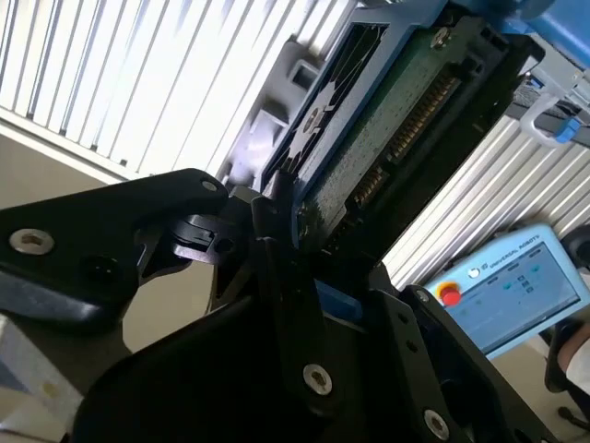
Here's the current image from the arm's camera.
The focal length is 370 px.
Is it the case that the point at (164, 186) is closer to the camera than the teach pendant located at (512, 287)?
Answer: yes
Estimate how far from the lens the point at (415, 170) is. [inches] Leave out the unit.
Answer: 4.0
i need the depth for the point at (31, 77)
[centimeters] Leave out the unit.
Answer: 44.6
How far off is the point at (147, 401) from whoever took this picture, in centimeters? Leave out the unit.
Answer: 5.7
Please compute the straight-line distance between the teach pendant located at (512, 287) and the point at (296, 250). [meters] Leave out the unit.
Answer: 0.589
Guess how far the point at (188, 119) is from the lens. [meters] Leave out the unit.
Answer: 0.474
